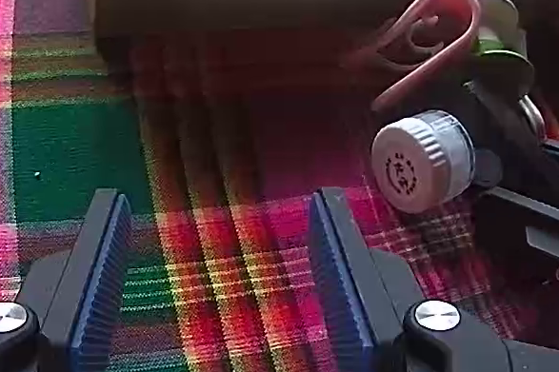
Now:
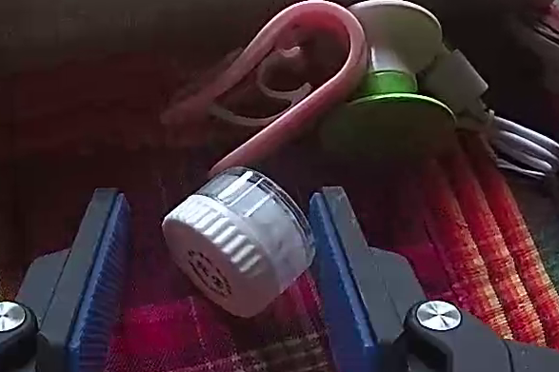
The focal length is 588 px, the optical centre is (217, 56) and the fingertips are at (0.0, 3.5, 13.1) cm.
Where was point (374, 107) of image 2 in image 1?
[490, 61]
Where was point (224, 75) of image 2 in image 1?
[385, 34]
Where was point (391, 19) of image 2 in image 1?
[489, 6]
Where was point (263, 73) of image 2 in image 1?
[411, 34]
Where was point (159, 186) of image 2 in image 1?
[342, 115]
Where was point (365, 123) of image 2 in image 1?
[481, 74]
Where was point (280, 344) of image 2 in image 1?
[434, 232]
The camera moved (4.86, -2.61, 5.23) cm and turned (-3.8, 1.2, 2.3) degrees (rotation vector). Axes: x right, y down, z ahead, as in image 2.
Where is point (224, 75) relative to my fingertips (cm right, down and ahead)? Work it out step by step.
Same point in image 1: (385, 34)
Lens distortion: small
Without the rotation = (385, 34) rotated by (3.8, -1.2, -2.3) degrees = (371, -11)
Parallax in x = 371 - 224 = 147 px
Pixels from centre = 371 - 217 = 154 px
Depth = (focal length × move right - pixels from centre × move ahead) / parallax = (588 × 4.86 - 154 × 5.23) / 147 = (2857.68 - 805.42) / 147 = 2052.26 / 147 = 14.0 cm
Right of the camera = (x - centre x) × depth / focal length = (224 - 217) × 14.0 / 588 = 0.2 cm
Down from the camera = (y - centre y) × depth / focal length = (75 - 56) × 14.0 / 588 = 0.5 cm
Offset = (right, down, depth) - fingertips = (0.2, 0.5, 14.0) - (0.0, 3.5, 13.1) = (0.2, -3.0, 0.9) cm
Is that point where the fingertips would close? no
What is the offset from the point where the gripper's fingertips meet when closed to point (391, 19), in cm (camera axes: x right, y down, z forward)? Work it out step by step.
Same point in image 1: (489, 6)
Lens distortion: too large to triangulate
Depth by eye ≈ 13.9 cm
Right of the camera ≈ 4.3 cm
Down from the camera ≈ -0.9 cm
Offset = (right, down, depth) - fingertips = (4.3, -0.9, 13.9) - (0.0, 3.5, 13.1) = (4.3, -4.4, 0.8) cm
Is that point where the fingertips would close? no
